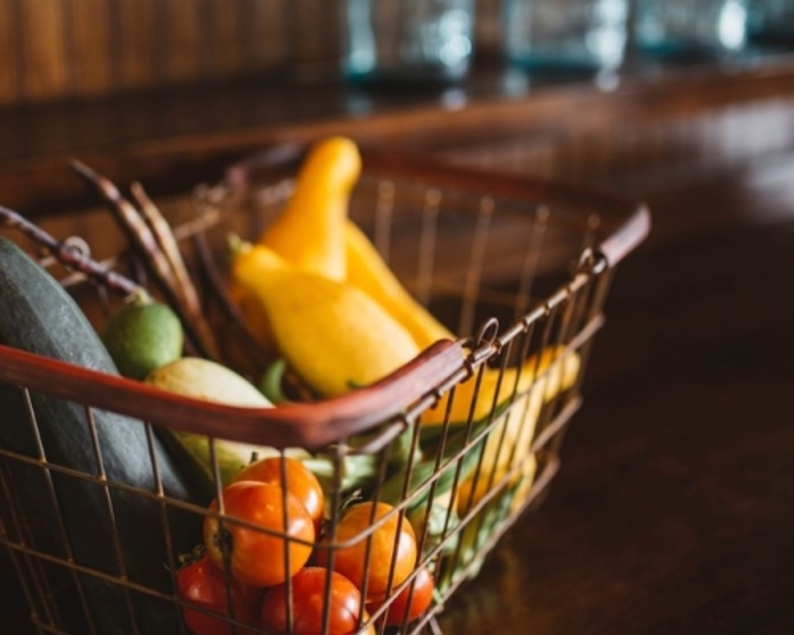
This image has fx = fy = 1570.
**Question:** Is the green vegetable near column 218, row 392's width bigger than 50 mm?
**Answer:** Yep

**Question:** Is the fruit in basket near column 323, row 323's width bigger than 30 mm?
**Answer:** Yep

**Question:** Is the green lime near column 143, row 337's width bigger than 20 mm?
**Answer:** Yep

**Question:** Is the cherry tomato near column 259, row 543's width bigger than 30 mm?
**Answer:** Yep

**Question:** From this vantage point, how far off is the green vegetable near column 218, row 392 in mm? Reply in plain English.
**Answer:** Depth: 967 mm.

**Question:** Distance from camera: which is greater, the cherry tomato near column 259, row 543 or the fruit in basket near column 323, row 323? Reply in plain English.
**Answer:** My answer is the fruit in basket.

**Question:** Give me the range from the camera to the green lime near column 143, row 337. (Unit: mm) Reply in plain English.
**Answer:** It's roughly 979 mm from the lens.

